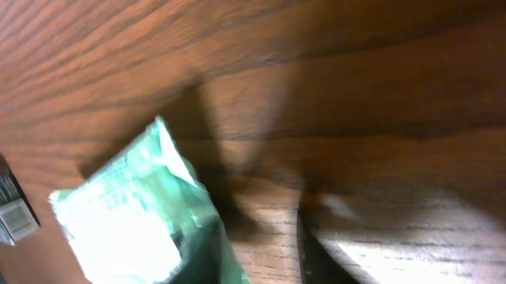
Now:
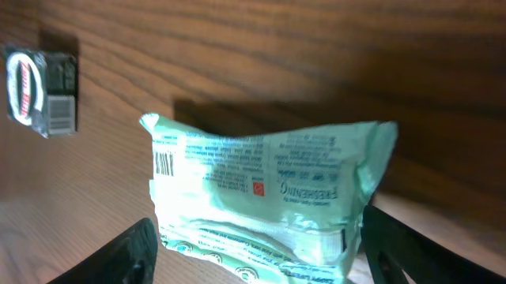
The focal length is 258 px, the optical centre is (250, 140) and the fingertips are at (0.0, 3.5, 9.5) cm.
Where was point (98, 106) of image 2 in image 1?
[39, 198]
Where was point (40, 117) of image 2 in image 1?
[2, 231]
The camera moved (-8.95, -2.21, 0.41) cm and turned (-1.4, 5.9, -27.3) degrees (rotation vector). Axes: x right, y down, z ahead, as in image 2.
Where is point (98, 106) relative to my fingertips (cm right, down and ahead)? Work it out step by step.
Same point in image 1: (39, 198)
Lens distortion: small
With the camera's turn undone = (39, 198) rotated by (1.4, -5.9, 27.3) degrees = (-11, 77)
Disparity in x = -11 − 98 = -109 px
Pixels from centre = -11 − 250 = -261 px
Depth = (focal length × move right − pixels from centre × move ahead) ÷ disparity = (258 × (-8.95) − (-261) × 0.41) ÷ (-109) = (-2309.1 − (-107.01)) ÷ (-109) = -2202.09 ÷ (-109) = 20.2 cm
Right of the camera ≈ -12.1 cm
Down from the camera ≈ -2.8 cm
Offset = (right, down, depth) − fingertips = (-12.1, -2.8, 20.2) − (0.0, 3.5, 9.5) = (-12.1, -6.3, 10.7) cm
Would the fingertips close on that exact spot? no
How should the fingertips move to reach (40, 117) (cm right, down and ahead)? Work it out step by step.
Same point in image 1: (2, 231)
Lens distortion: small
With the camera's turn undone = (2, 231) rotated by (1.4, -5.9, 27.3) degrees = (-69, 90)
Disparity in x = -69 − 40 = -109 px
Pixels from centre = -69 − 250 = -319 px
Depth = (focal length × move right − pixels from centre × move ahead) ÷ disparity = (258 × (-8.95) − (-319) × 0.41) ÷ (-109) = (-2309.1 − (-130.79)) ÷ (-109) = -2178.31 ÷ (-109) = 20.0 cm
Right of the camera ≈ -16.5 cm
Down from the camera ≈ -1.9 cm
Offset = (right, down, depth) − fingertips = (-16.5, -1.9, 20.0) − (0.0, 3.5, 9.5) = (-16.5, -5.4, 10.5) cm
Would the fingertips close on that exact spot? no
